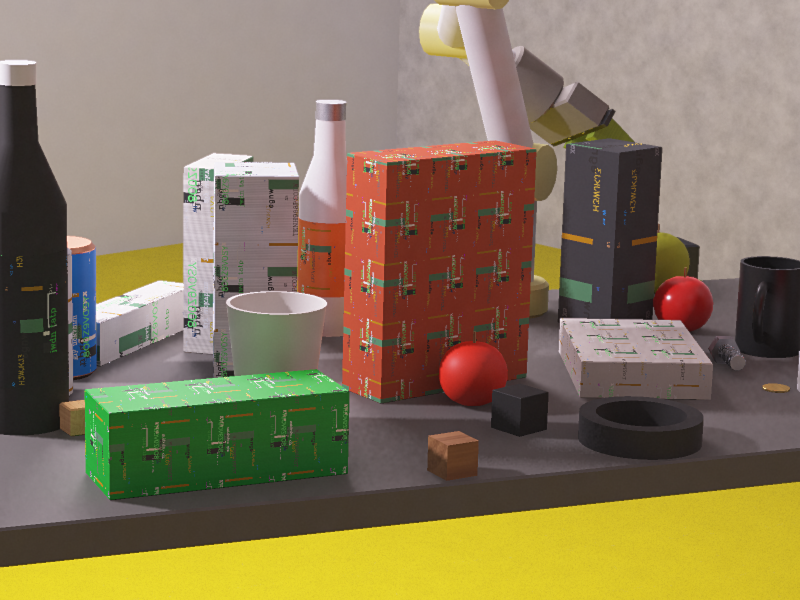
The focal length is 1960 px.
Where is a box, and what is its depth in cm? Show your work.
Position in the image: (215, 433)
Edge pixels: (85, 445), (348, 422)
Size in pixels = sqrt((348 - 85)^2 + (445 - 422)^2) = 264 px
Real size: about 20.2 cm
Depth = focal length * real size / size in pixels = 1960 * 20.2 / 264 = 150.0 cm
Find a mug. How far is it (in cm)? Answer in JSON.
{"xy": [768, 307], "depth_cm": 191.0}
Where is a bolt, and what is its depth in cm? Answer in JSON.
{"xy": [727, 352], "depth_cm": 186.5}
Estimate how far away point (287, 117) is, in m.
5.690
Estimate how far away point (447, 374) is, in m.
1.707
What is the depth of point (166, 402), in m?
1.471
